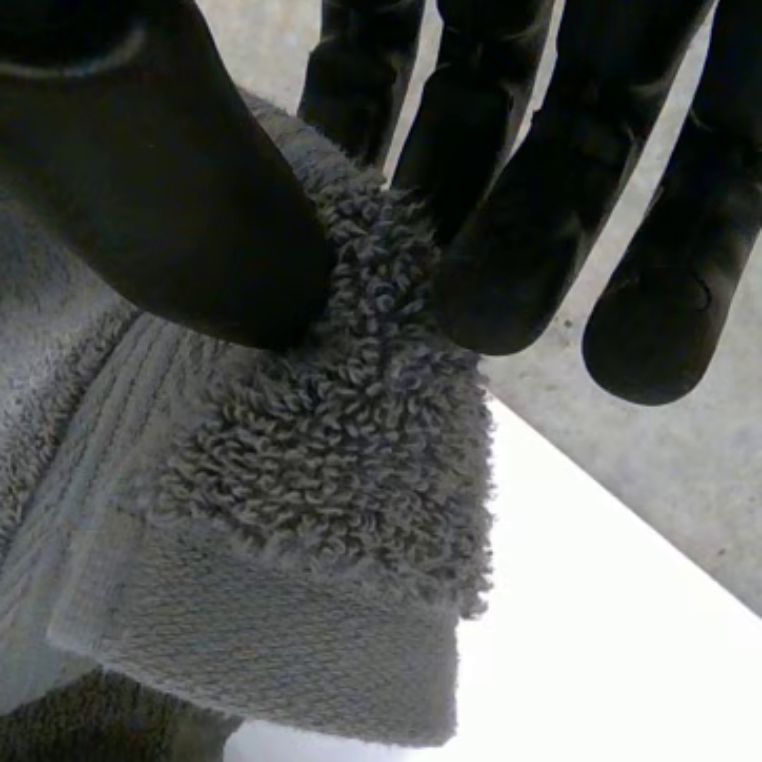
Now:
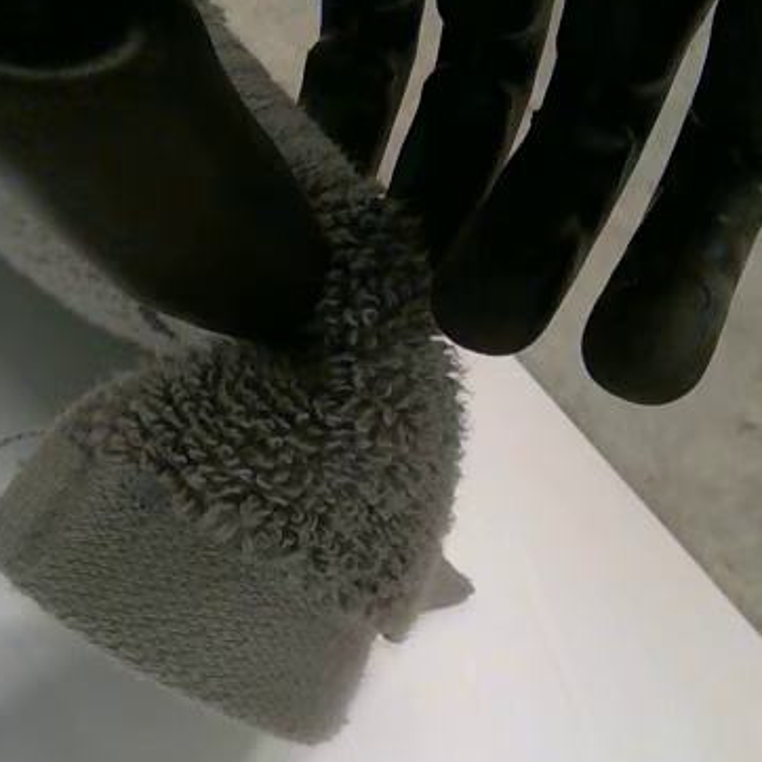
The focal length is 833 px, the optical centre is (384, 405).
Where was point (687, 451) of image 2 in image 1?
[760, 513]
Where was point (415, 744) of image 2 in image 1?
out of view
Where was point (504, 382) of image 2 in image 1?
[529, 462]
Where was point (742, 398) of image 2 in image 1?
out of view
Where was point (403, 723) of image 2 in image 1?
out of view
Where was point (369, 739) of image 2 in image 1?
out of view
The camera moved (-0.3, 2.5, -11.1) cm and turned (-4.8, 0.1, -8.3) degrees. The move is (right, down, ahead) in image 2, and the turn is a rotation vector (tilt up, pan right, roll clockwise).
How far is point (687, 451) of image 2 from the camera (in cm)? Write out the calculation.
Same point in image 1: (760, 513)
Lens distortion: small
Corrected for the turn = (760, 513) rotated by (4.8, -0.1, 8.3) degrees = (740, 495)
Disparity in x = 740 - 687 = 53 px
Pixels from centre = 740 - 384 = 356 px
Depth = (focal length · move right - pixels from centre · move ahead) / disparity = (833 · (-0.3) - 356 · (-11.1)) / 53 = (-249.9 - (-3951.6)) / 53 = 3701.7 / 53 = 69.8 cm
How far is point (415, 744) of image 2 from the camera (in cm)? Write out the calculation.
Same point in image 1: out of view, so can't triangulate
Estimated depth ≈ 34.0 cm
